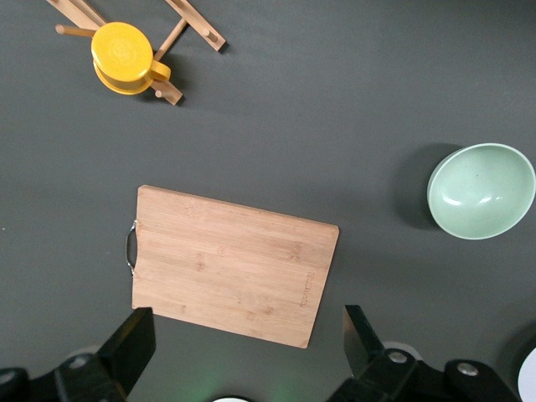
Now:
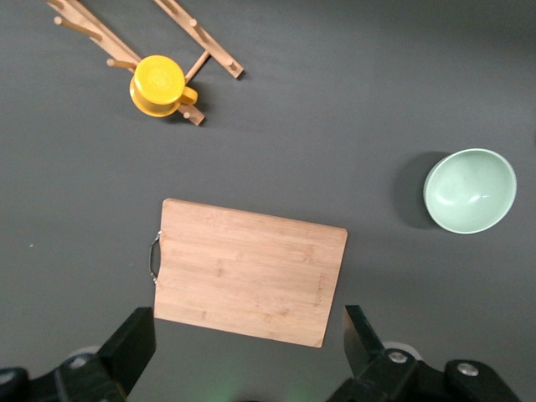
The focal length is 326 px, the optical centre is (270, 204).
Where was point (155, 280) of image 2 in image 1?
[132, 270]
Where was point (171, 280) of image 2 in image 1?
[148, 271]
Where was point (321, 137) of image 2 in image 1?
[313, 123]
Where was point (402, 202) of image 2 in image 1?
[402, 199]
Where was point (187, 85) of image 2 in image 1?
[160, 58]
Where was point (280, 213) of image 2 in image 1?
[266, 205]
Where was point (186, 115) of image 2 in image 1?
[158, 94]
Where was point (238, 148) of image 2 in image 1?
[220, 132]
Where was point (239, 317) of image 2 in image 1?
[220, 313]
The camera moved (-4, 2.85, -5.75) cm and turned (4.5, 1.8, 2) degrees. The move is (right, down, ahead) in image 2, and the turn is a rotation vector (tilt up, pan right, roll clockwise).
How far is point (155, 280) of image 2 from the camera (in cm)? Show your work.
In image 1: (132, 270)
Lens distortion: small
With the camera's turn undone = (132, 270) rotated by (-4.5, -1.8, -2) degrees = (120, 303)
Shift in x = 120 − 155 = -35 px
Pixels from centre = 120 − 270 = -150 px
Depth = (focal length × move right − pixels from centre × move ahead) ÷ shift = (326 × (-4) − (-150) × (-5.75)) ÷ (-35) = (-1304 − 862.5) ÷ (-35) = -2166.5 ÷ (-35) = 61.9 cm
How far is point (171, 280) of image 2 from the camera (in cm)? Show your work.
In image 1: (148, 271)
Lens distortion: small
With the camera's turn undone = (148, 271) rotated by (-4.5, -1.8, -2) degrees = (137, 304)
Shift in x = 137 − 171 = -34 px
Pixels from centre = 137 − 270 = -133 px
Depth = (focal length × move right − pixels from centre × move ahead) ÷ shift = (326 × (-4) − (-133) × (-5.75)) ÷ (-34) = (-1304 − 764.75) ÷ (-34) = -2068.75 ÷ (-34) = 60.8 cm
